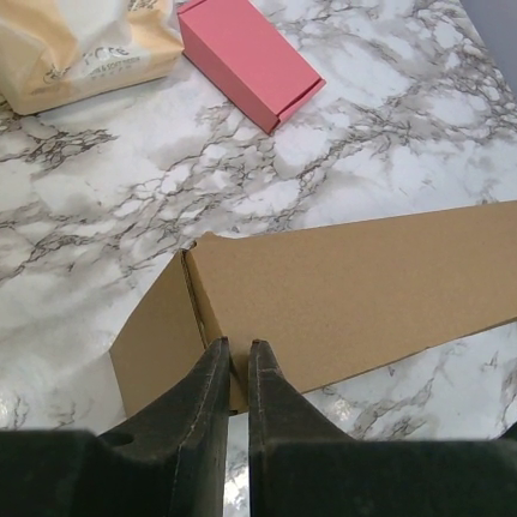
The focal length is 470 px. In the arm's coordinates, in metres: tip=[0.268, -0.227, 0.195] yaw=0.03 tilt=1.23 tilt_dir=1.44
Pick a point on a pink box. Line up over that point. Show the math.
Pink box: pixel (234, 44)
Going straight down, the gripper lands at: (135, 403)
Gap right in the image ≈ 0.058 m
Gap up in the image ≈ 0.308 m
Image right, in the arm's axes = (cos(yaw), sin(yaw)) = (cos(0.03), sin(0.03)) = (1.000, 0.030)
Image up, in the arm's axes = (-sin(yaw), cos(yaw)) = (-0.030, 1.000)
Move = gap right × image right + gap up × image up = 0.058 × (1.000, 0.030) + 0.308 × (-0.030, 1.000) = (0.049, 0.310) m
Goal = tip + move = (0.268, -0.227) + (0.049, 0.310) = (0.317, 0.083) m
Length of the move = √(0.049² + 0.310²) = 0.314 m
Lined up before the move (within 0.02 m)? 0.314 ≥ 0.02, so no
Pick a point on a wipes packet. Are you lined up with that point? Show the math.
Wipes packet: pixel (53, 53)
Going straight down, the gripper lands at: (135, 403)
Gap right in the image ≈ -0.080 m
Gap up in the image ≈ 0.216 m
Image right, in the arm's axes = (cos(yaw), sin(yaw)) = (cos(0.03), sin(0.03)) = (1.000, 0.030)
Image up, in the arm's axes = (-sin(yaw), cos(yaw)) = (-0.030, 1.000)
Move = gap right × image right + gap up × image up = -0.080 × (1.000, 0.030) + 0.216 × (-0.030, 1.000) = (-0.086, 0.214) m
Goal = tip + move = (0.268, -0.227) + (-0.086, 0.214) = (0.182, -0.013) m
Length of the move = √((-0.086)² + 0.214²) = 0.231 m
Lined up (within 0.02 m)? 0.231 ≥ 0.02, so no
